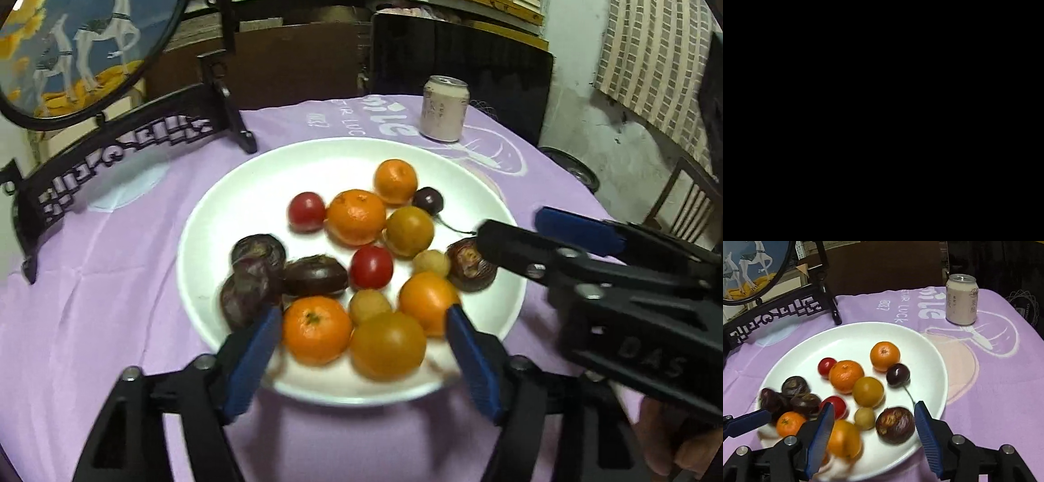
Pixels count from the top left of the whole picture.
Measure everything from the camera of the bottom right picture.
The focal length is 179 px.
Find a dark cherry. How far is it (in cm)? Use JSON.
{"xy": [898, 375], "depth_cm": 21.2}
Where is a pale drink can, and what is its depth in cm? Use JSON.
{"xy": [961, 299], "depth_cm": 28.1}
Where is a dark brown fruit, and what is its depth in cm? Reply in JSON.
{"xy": [895, 424], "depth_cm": 16.0}
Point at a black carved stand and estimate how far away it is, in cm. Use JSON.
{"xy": [741, 249], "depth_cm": 27.0}
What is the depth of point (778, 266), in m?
0.338
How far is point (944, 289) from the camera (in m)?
0.451
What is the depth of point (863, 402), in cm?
19.1
